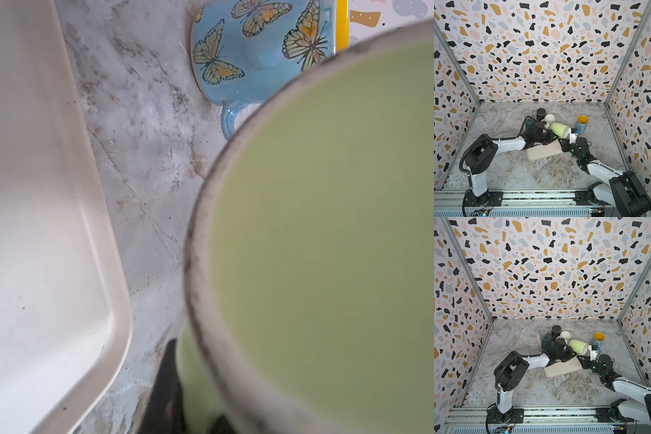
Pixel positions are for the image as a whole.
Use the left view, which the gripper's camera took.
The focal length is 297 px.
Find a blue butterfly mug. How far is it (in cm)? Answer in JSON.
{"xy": [261, 44], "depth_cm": 21.2}
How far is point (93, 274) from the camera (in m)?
0.175
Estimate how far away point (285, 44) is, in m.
0.204
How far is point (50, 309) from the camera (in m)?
0.152
